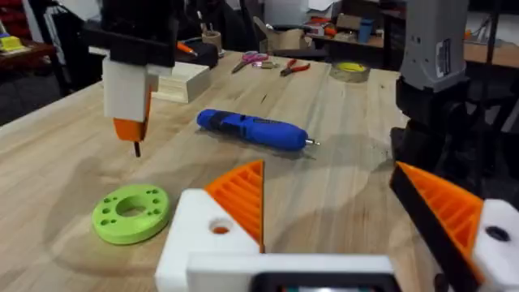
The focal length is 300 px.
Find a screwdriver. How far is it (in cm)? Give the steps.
Location: (253, 131)
Edge pixels: (197, 117), (318, 144)
Size in the image = √((318 - 197)² + (144 - 117)²) = 124 px
Actual size ≈ 22.3 cm
Depth = focal length × actual size / size in the image = 300 × 22.3 / 124 = 54.0 cm
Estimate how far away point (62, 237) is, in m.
0.343
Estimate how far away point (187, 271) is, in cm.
11.0
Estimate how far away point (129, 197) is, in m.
0.375
